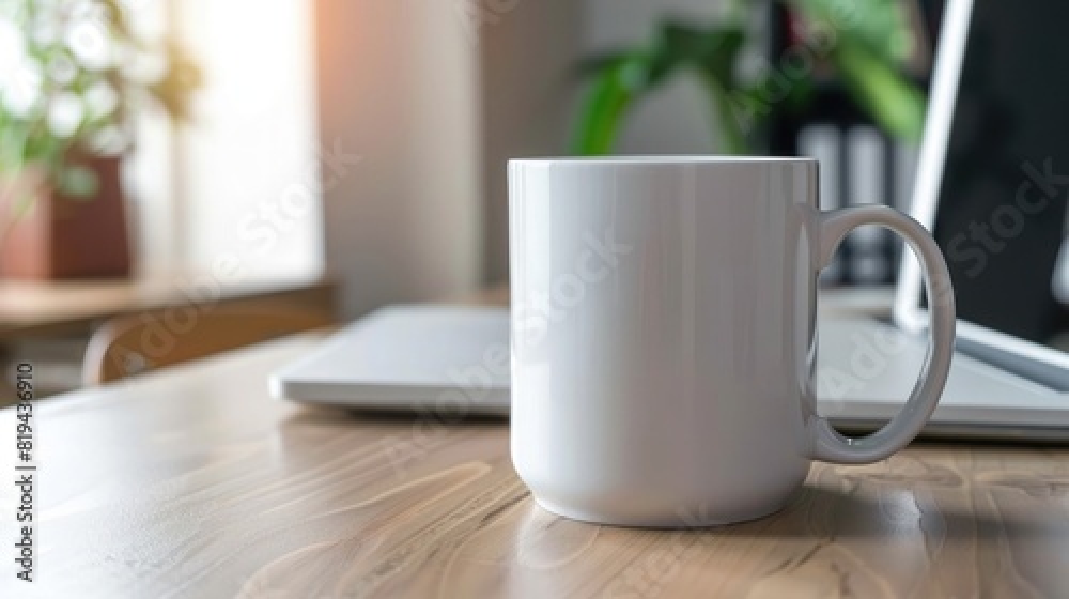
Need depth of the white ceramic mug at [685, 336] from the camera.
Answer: 54.3 cm or so.
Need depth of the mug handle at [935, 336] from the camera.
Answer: 56.1 cm or so.
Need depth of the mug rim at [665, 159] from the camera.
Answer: 54.4 cm or so.
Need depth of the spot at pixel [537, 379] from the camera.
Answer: 56.4 cm or so.
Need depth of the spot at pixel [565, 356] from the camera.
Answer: 55.4 cm or so.
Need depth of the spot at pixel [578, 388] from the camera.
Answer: 55.2 cm or so.
